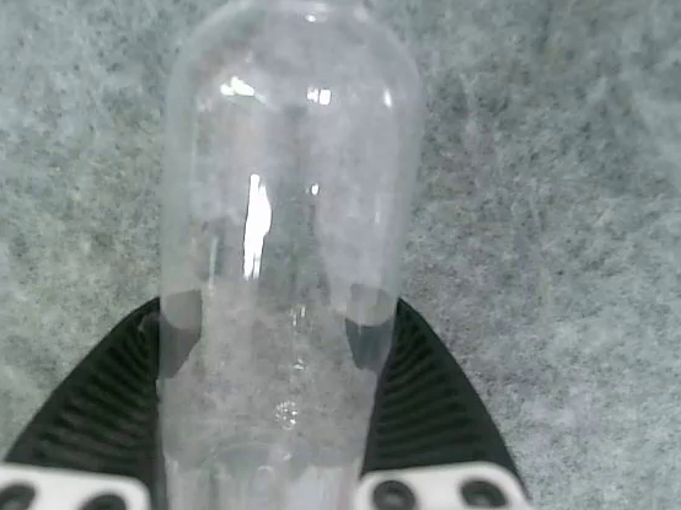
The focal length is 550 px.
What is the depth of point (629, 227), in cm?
14.4
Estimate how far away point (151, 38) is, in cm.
12.4
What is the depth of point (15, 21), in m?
0.121
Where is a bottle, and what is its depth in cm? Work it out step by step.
Position in the image: (296, 105)
Edge pixels: (162, 209), (405, 221)
Span in pixels = √((405 − 162)² + (221 − 209)²) = 243 px
Real span ≈ 5.7 cm
Distance from the camera = focal length × real span ÷ span in pixels = 550 × 5.7 ÷ 243 = 12.9 cm
